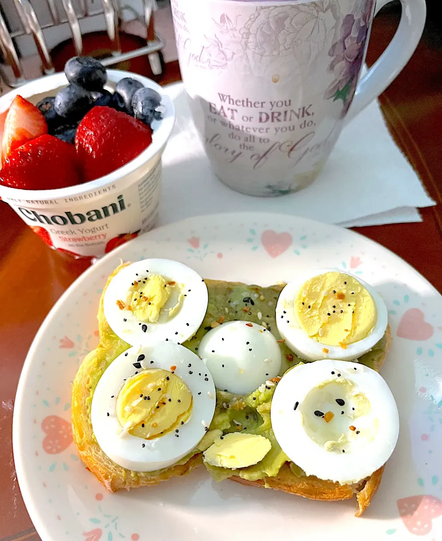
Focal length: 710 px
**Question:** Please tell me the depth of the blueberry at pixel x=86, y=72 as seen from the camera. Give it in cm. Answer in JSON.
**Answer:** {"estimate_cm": 30.2}

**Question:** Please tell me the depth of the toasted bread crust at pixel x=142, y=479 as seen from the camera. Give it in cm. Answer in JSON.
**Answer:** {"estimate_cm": 26.1}

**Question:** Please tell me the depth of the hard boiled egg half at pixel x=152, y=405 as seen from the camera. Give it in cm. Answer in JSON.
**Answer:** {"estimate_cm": 26.2}

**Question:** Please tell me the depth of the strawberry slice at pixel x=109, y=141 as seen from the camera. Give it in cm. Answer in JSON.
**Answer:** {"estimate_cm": 28.7}

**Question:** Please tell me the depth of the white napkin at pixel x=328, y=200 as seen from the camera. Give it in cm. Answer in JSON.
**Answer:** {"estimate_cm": 34.9}

